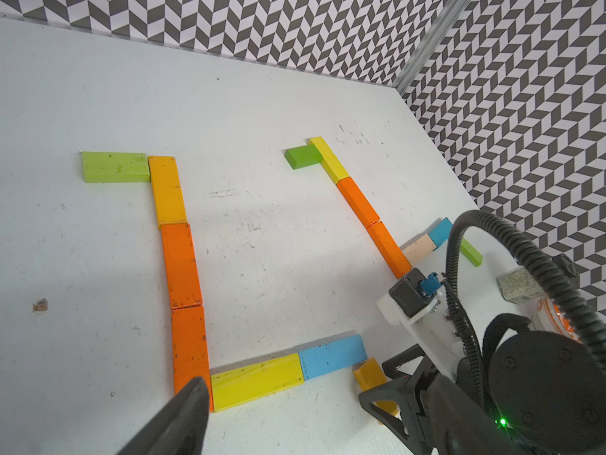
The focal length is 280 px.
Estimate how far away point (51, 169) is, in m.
0.295
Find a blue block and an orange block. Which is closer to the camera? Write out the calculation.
Blue block: pixel (334, 356), depth ≈ 32.0 cm
Orange block: pixel (346, 186), depth ≈ 47.5 cm
Comparison: 32.0 < 47.5
Closer to the camera: blue block
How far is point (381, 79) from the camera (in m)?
0.793
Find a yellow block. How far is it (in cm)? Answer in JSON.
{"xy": [242, 386], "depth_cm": 26.4}
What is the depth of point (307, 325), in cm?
33.7
